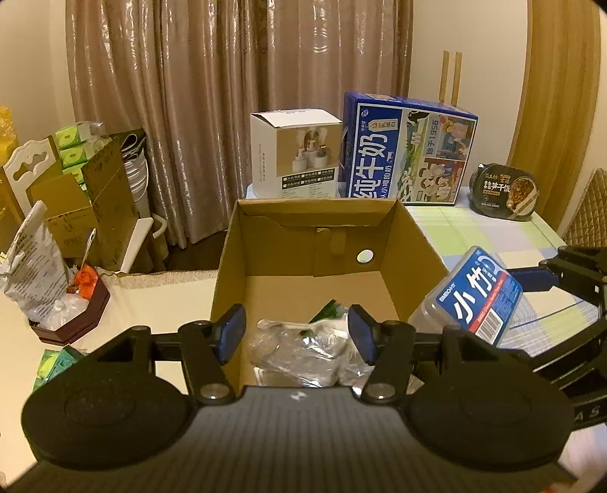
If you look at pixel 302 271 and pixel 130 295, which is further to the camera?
pixel 130 295

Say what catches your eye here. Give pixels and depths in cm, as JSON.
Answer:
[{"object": "tall opened brown carton", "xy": [95, 197], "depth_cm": 72.3}, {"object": "large blue milk carton", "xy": [408, 150], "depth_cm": 50.7}, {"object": "checked tabletop", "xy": [505, 231], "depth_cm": 52.1}, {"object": "white carton", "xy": [298, 152], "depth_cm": 45.9}, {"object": "dark oval meal tub", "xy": [503, 192], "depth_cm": 53.7}, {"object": "open cardboard box", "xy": [414, 243], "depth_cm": 30.6}]

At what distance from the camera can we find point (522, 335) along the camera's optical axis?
0.31 m

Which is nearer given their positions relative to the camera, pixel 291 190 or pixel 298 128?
pixel 298 128

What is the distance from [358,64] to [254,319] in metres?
1.31

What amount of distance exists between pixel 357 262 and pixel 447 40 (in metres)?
1.04

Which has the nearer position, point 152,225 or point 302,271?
point 302,271

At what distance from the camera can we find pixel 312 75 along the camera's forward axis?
1.22m

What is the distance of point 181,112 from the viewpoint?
1.22m

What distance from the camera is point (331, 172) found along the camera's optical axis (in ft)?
1.69

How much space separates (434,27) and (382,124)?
90.0cm

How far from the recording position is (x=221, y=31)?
1019 millimetres

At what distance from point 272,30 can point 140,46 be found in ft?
2.11

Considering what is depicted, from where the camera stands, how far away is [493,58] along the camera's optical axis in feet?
1.95

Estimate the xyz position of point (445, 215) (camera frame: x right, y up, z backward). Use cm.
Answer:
(32.2, 5.5, -56.4)

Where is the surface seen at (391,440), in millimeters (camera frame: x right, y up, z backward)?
(18, -40, -43)

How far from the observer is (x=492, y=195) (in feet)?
1.79

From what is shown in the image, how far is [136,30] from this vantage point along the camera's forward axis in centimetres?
91.0
